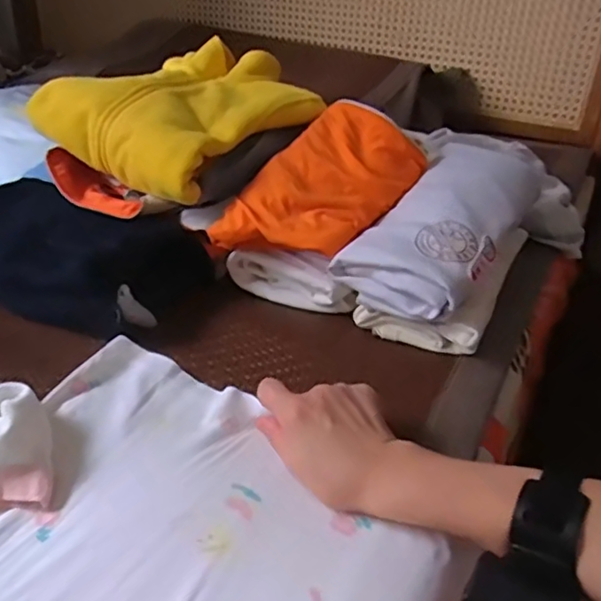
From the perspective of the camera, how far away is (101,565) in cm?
37.9

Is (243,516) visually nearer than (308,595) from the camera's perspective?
No

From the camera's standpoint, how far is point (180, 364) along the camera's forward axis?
536 millimetres

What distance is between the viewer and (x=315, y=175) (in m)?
0.625

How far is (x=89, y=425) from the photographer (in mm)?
471

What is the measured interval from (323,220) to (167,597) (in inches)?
14.05

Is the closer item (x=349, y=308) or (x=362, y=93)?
(x=349, y=308)

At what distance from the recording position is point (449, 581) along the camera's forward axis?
395 millimetres

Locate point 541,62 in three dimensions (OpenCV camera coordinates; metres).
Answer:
(0.388, -0.383, 0.982)

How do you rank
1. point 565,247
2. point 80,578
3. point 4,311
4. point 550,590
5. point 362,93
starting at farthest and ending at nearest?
point 362,93 > point 565,247 > point 4,311 > point 80,578 > point 550,590

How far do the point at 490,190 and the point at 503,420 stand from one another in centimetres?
23.0

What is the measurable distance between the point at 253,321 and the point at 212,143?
18.6 cm

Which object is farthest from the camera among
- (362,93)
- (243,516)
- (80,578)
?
(362,93)

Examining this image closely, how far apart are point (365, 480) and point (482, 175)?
1.171ft

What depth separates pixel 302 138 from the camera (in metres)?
0.663

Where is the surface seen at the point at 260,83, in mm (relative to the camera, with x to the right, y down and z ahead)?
(-48, -257, 721)

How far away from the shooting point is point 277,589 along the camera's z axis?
14.47 inches

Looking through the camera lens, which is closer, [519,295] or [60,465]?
[60,465]

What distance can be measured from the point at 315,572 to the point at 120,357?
25.6 cm

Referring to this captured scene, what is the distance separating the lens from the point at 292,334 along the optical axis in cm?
59.0

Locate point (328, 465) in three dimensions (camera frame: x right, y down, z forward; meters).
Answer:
(0.019, 0.115, 0.420)

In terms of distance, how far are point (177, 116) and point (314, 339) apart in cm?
28.0

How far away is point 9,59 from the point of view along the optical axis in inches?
51.71
